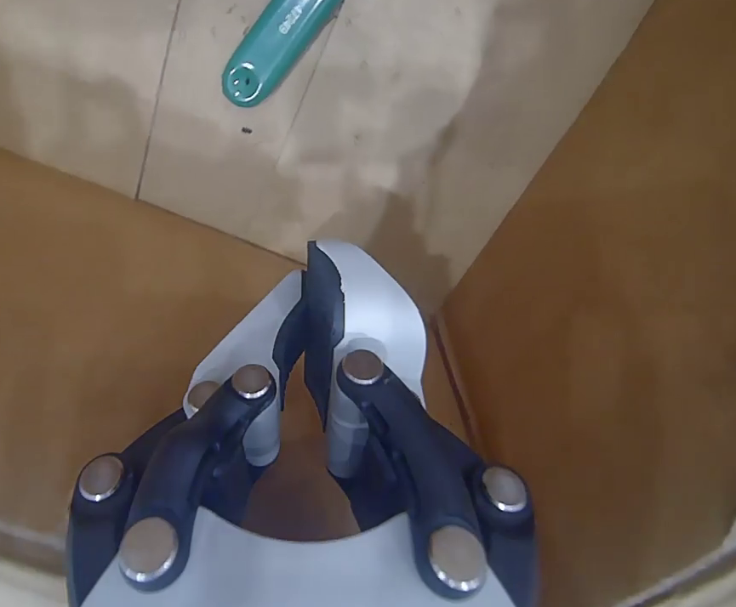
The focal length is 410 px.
Query: which is deeper the spot at 413,147 or the spot at 575,491
A. the spot at 575,491 B. the spot at 413,147
Result: B
Query: i need the depth for the green-handled adjustable wrench @ 311,0
A. 3.7 cm B. 13.9 cm C. 7.2 cm D. 27.1 cm
Result: B
Query: The spot at 333,164 vs the spot at 238,52: is the first one farther from the camera?
A. No B. Yes
Result: B
